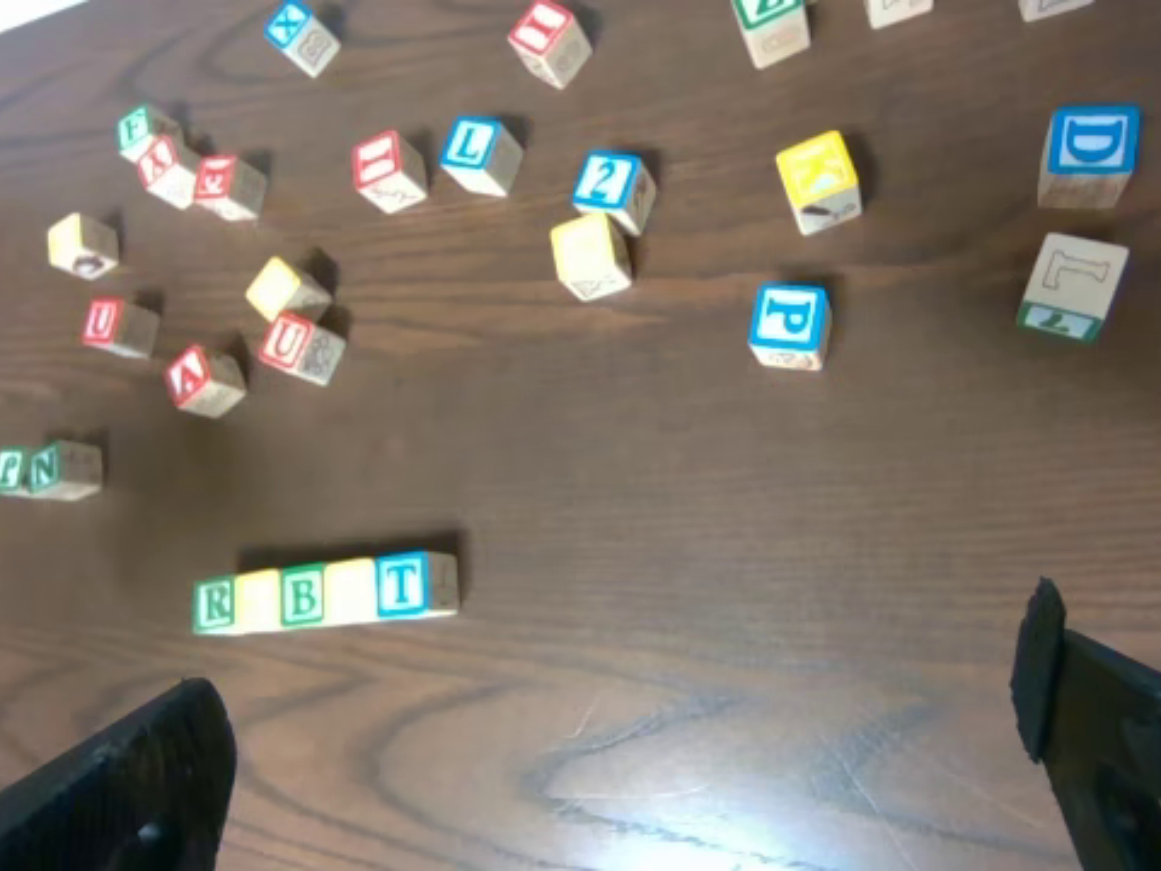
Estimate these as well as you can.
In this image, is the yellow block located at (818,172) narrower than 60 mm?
Yes
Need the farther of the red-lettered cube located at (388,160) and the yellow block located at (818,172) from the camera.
I think the red-lettered cube.
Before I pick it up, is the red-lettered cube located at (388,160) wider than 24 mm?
Yes
